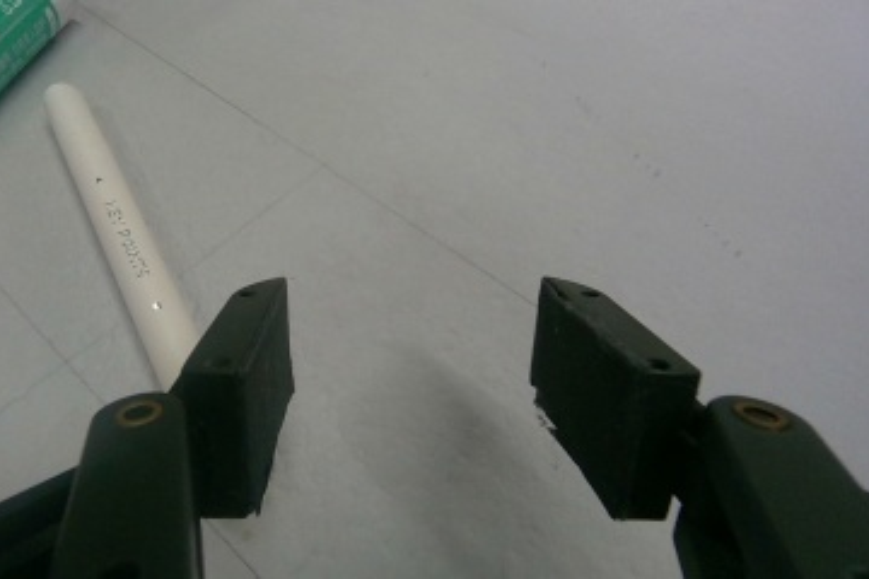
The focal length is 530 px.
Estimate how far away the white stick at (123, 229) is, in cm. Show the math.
Real span ≈ 1.2 cm
Edge pixels: (99, 240), (144, 221)
Span in the image = sqrt((144 - 99)^2 + (240 - 221)^2) = 49 px
Depth = focal length * real span / span in the image = 530 * 1.2 / 49 = 13.0 cm
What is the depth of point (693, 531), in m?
0.063
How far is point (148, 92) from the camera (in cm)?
18.6
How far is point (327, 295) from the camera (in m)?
0.143
